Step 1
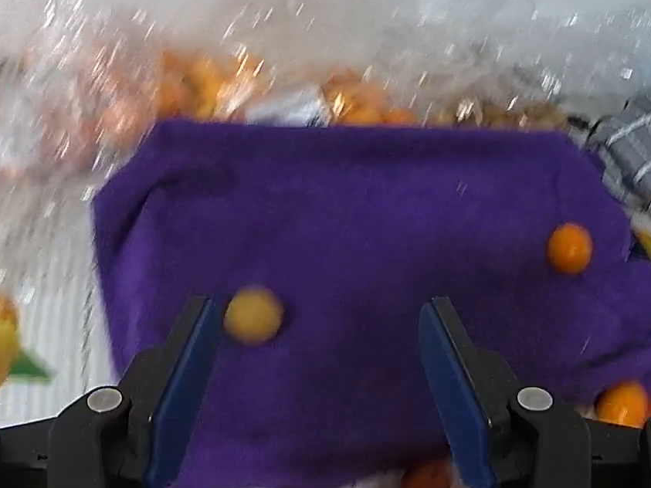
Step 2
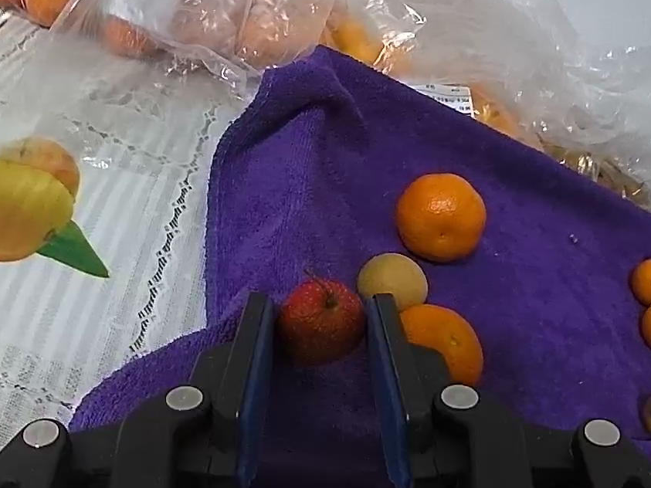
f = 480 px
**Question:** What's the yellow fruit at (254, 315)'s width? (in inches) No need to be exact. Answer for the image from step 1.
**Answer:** 1

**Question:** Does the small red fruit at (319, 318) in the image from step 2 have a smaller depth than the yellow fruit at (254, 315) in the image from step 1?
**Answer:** Yes.

